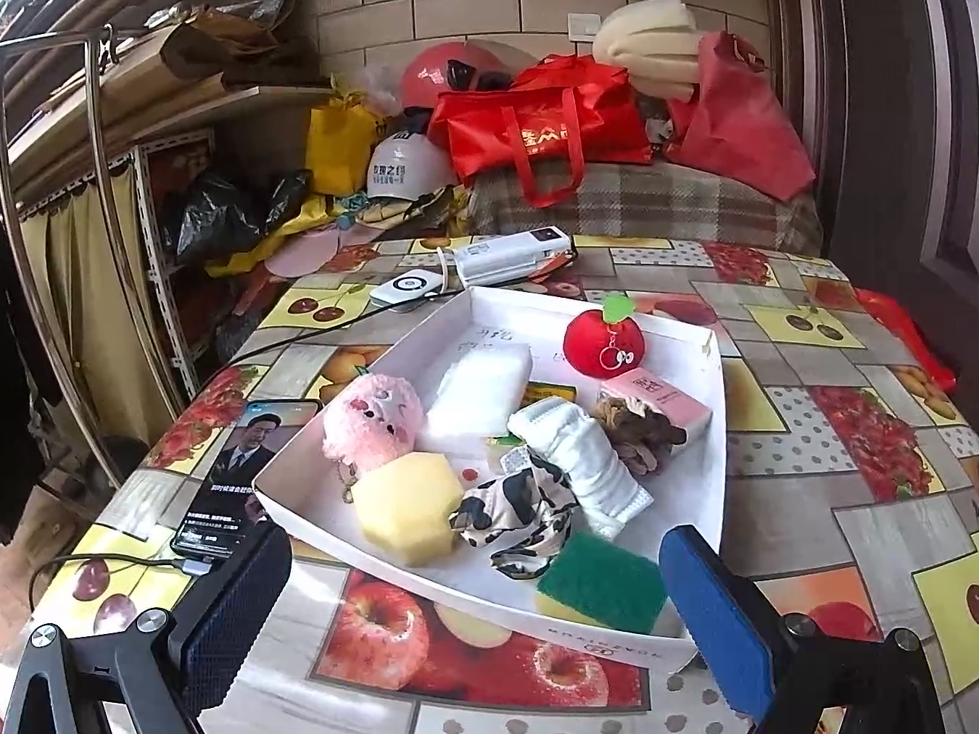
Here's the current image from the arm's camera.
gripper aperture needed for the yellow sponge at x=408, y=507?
~6.1 cm
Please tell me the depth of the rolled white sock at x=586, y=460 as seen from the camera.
~22.6 cm
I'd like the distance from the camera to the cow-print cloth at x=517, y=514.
~22.2 cm
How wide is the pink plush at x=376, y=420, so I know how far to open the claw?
~7.3 cm
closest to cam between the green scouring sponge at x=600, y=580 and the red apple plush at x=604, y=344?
the green scouring sponge
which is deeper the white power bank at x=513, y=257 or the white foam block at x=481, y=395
the white power bank
